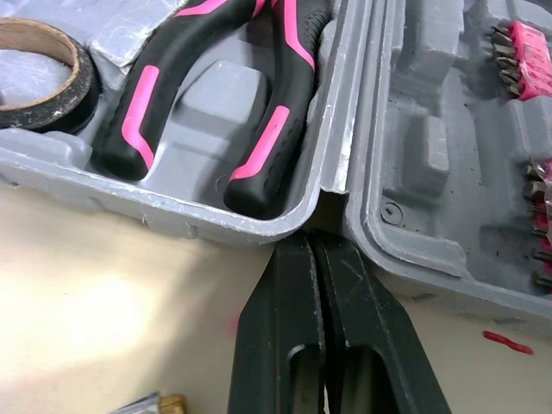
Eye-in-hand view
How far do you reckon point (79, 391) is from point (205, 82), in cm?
9.1 centimetres
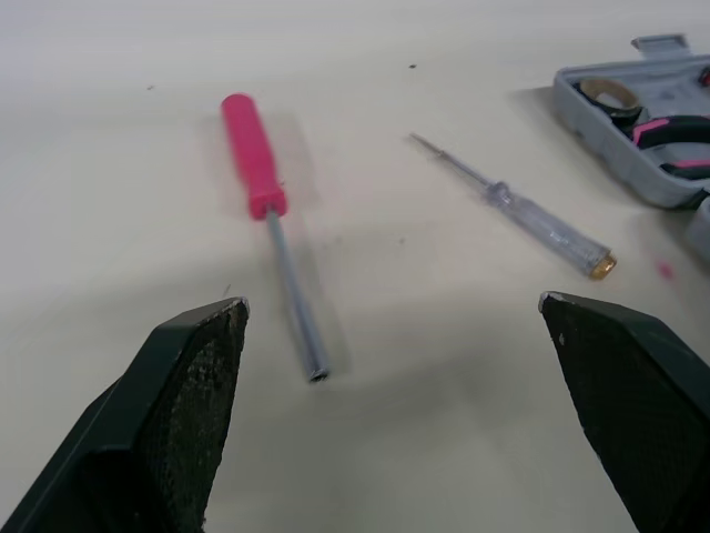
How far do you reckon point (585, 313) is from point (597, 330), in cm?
0.5 centimetres
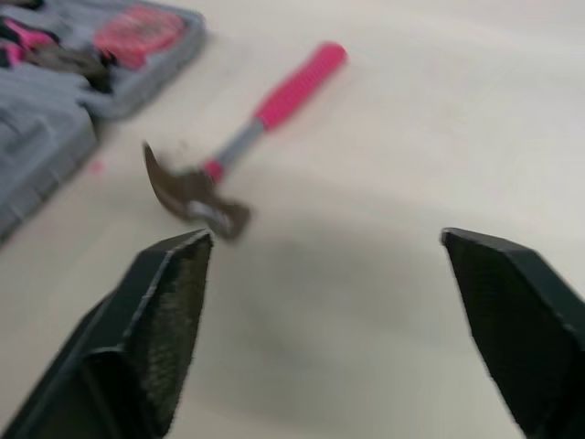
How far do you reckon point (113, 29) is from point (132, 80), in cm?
6.1 centimetres
